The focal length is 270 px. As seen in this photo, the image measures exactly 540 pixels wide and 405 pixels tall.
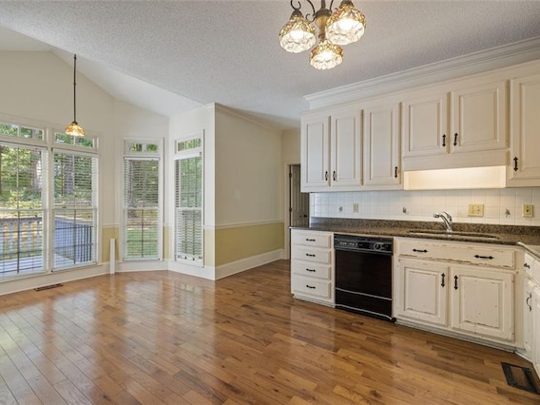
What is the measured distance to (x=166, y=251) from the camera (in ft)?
17.3

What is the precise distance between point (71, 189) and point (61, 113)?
1.23 metres

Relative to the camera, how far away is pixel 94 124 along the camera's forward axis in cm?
486

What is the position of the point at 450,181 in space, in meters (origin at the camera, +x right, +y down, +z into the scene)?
(2.01, -0.24, 2.91)

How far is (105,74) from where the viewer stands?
4.48m

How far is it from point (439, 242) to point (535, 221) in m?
0.99

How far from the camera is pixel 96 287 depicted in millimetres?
4200

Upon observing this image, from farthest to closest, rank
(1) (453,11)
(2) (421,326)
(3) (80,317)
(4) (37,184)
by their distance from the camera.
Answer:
(4) (37,184), (3) (80,317), (2) (421,326), (1) (453,11)

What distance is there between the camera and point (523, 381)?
182cm

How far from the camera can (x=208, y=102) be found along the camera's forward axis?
442cm

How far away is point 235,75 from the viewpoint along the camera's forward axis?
3.35m

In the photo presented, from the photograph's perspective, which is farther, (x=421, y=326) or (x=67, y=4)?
(x=421, y=326)

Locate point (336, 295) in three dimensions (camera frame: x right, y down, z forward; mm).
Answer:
(789, 1100, 3159)

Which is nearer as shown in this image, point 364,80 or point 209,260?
point 364,80

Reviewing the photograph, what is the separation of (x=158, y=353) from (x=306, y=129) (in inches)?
117

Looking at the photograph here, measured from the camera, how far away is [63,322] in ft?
9.80

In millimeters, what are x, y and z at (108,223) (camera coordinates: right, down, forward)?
(-2917, 388, 5036)

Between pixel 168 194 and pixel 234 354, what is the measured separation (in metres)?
3.68

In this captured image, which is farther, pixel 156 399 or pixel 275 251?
pixel 275 251

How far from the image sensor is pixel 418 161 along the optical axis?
2.82 m

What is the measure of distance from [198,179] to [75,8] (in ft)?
9.39

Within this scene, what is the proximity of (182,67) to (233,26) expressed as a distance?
1.08 m

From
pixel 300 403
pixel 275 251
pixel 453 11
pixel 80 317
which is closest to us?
pixel 300 403
